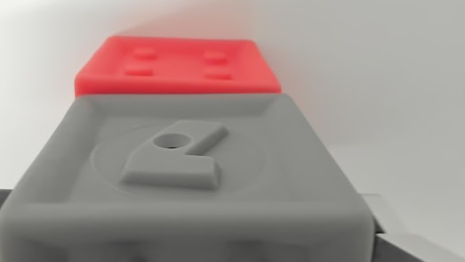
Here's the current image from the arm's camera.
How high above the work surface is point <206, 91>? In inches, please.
2.0
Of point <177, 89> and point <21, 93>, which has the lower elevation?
point <21, 93>
